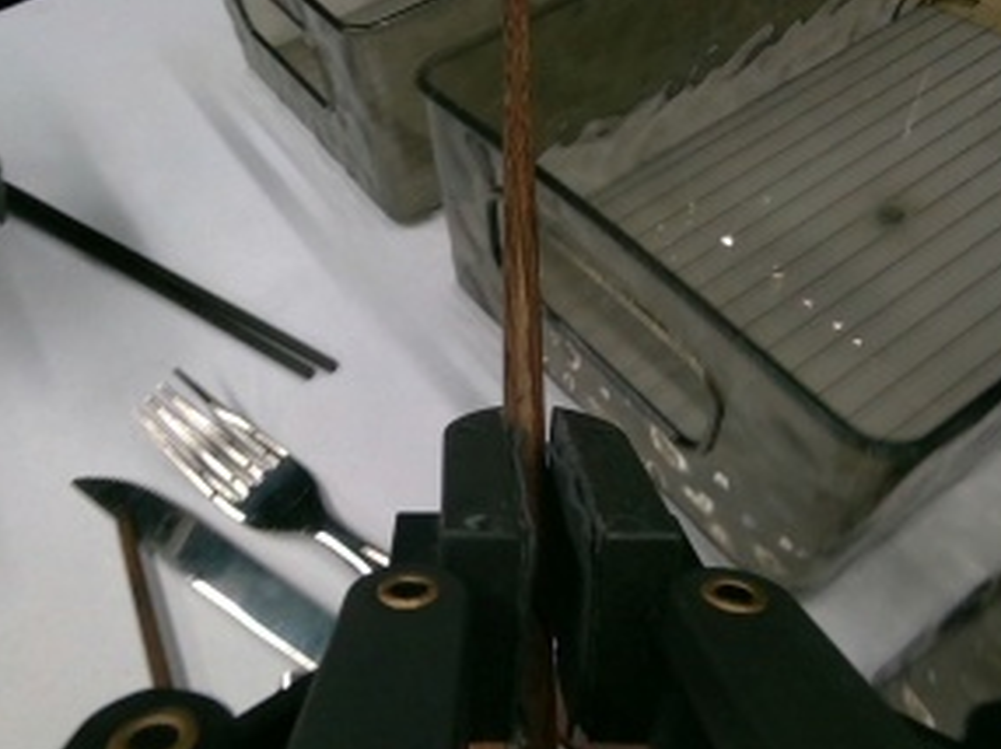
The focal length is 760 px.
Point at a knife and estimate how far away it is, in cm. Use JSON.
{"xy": [243, 589], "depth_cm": 20.5}
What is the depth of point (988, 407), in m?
0.126
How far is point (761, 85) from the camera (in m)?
0.291
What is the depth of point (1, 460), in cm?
24.4
